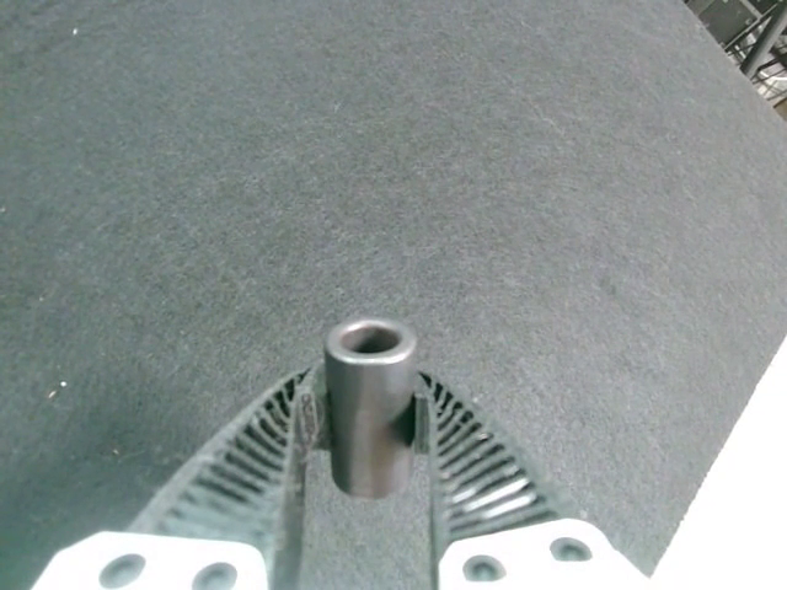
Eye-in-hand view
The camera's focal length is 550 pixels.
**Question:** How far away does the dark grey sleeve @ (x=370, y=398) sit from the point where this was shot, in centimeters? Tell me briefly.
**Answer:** Measured from the camera, the dark grey sleeve @ (x=370, y=398) is 11.7 centimeters away.

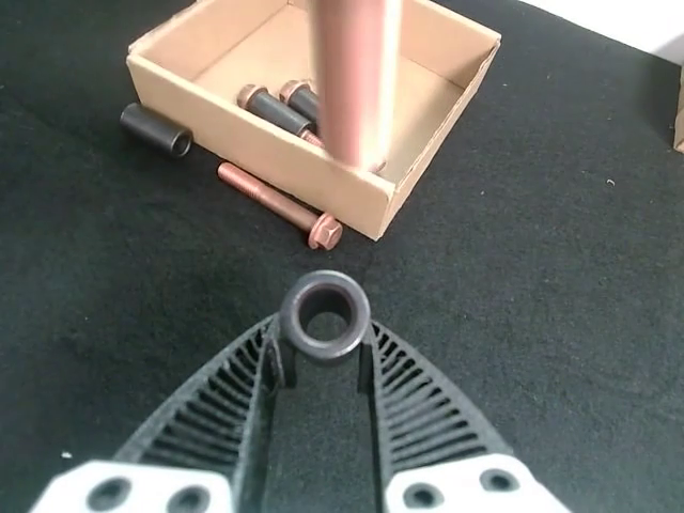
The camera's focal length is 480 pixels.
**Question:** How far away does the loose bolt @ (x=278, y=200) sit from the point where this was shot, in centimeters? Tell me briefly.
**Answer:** Measured from the camera, the loose bolt @ (x=278, y=200) is 24.9 centimeters away.

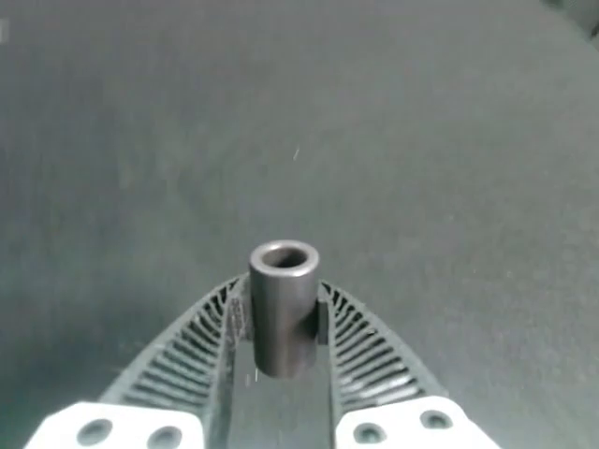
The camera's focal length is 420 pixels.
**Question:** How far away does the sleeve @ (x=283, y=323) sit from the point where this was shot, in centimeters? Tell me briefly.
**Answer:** Measured from the camera, the sleeve @ (x=283, y=323) is 12.0 centimeters away.

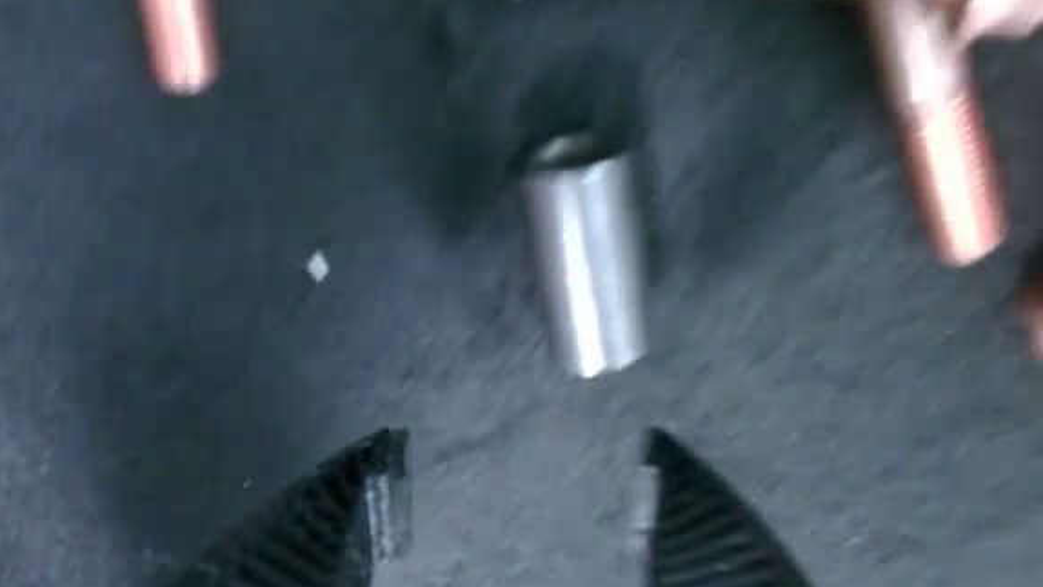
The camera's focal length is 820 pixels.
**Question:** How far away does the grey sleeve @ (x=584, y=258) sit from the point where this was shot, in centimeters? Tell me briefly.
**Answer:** Measured from the camera, the grey sleeve @ (x=584, y=258) is 12.4 centimeters away.

